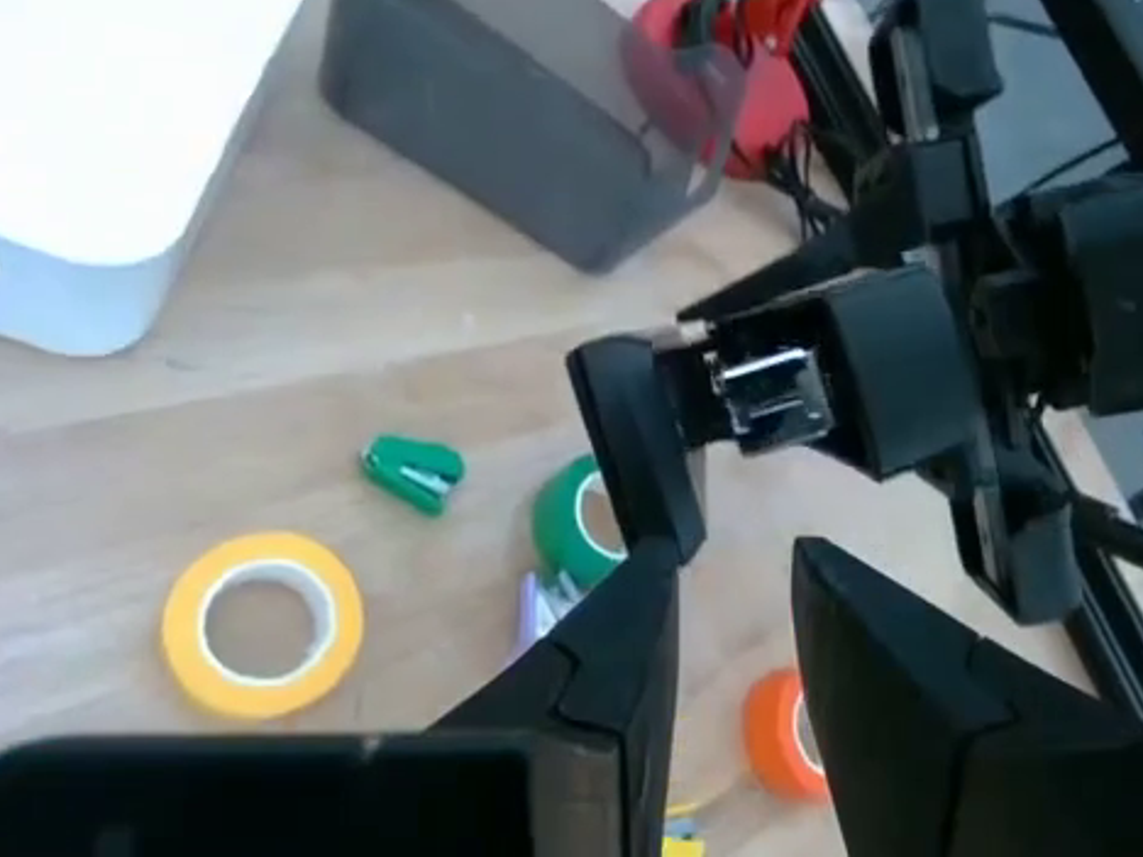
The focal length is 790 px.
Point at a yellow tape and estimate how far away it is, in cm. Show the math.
Position in the image: (286, 560)
Edges: (223, 546), (303, 707)
Span in pixels = sqrt((303 - 223)^2 + (707 - 546)^2) = 180 px
Real span ≈ 6.1 cm
Distance from the camera = focal length * real span / span in pixels = 790 * 6.1 / 180 = 26.8 cm
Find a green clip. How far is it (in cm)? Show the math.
Position in the image: (416, 467)
Edges: (371, 443), (450, 488)
Span in pixels = sqrt((450 - 371)^2 + (488 - 443)^2) = 91 px
Real span ≈ 3.6 cm
Distance from the camera = focal length * real span / span in pixels = 790 * 3.6 / 91 = 31.3 cm
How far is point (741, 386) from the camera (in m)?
0.127
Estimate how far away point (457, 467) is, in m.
0.333
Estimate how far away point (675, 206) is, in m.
0.386
